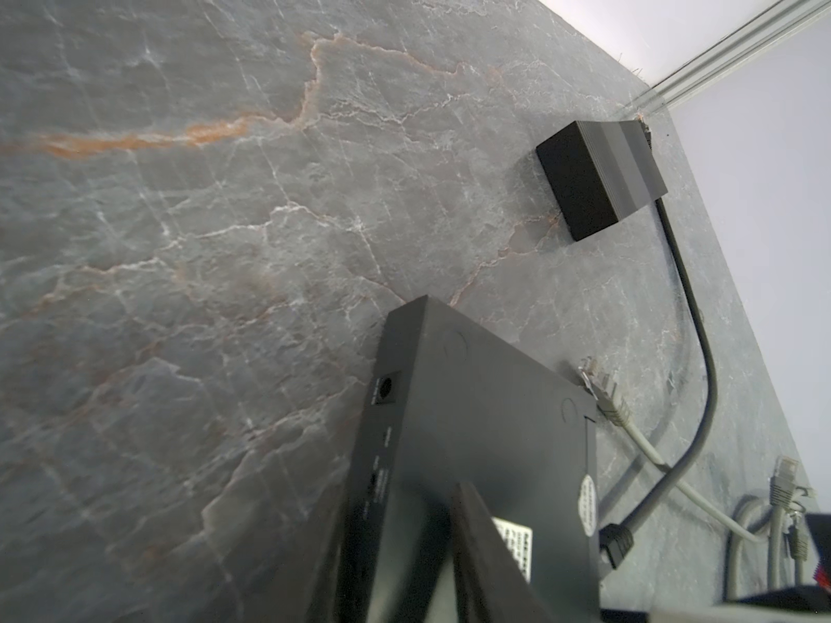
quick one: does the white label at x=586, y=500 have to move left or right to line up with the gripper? left
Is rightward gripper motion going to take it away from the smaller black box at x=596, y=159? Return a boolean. false
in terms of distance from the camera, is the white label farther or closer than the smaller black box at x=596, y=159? closer
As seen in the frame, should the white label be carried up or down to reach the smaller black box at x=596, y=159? up
